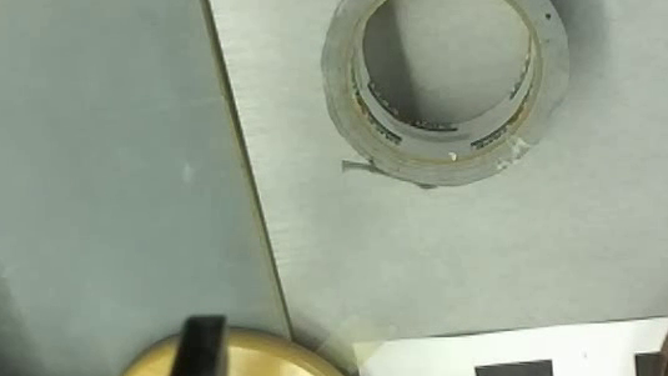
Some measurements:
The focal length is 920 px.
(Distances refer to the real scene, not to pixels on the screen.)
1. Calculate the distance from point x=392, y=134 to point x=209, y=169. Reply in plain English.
A string stretched from point x=392, y=134 to point x=209, y=169 would measure 10.6 cm.
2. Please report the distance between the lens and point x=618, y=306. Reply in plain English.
The camera sees point x=618, y=306 at a depth of 46.4 cm.
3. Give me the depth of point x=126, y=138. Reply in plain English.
Point x=126, y=138 appears at a camera distance of 46.2 cm.
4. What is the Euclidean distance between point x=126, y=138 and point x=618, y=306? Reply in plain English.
The real-world distance between point x=126, y=138 and point x=618, y=306 is approximately 26.2 cm.
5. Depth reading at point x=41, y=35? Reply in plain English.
The camera is separated from point x=41, y=35 by 44.7 cm.
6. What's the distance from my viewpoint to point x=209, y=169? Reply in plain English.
The camera sees point x=209, y=169 at a depth of 46.3 cm.
